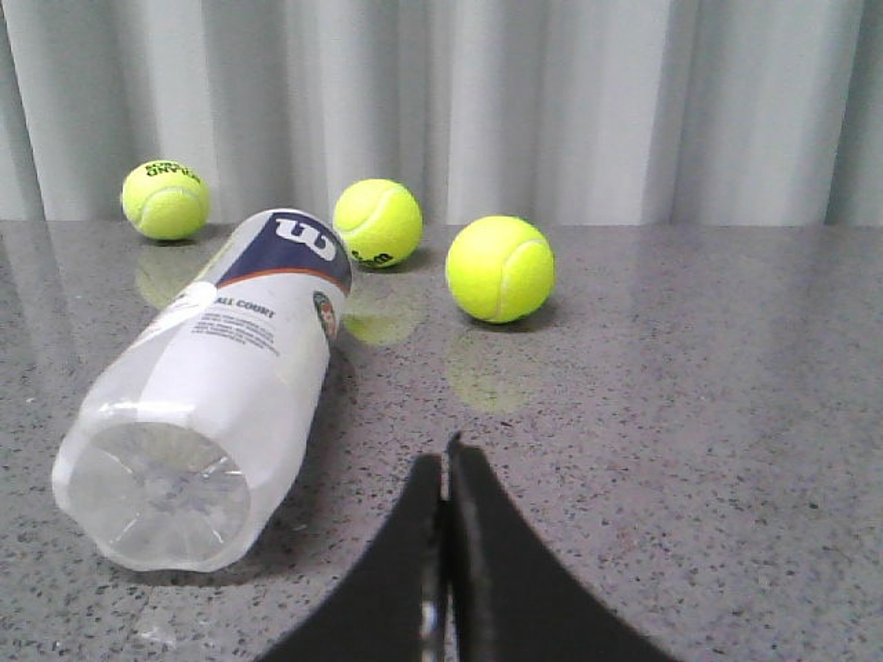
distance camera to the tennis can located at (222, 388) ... 0.221 m.
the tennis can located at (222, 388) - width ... 0.071 m.
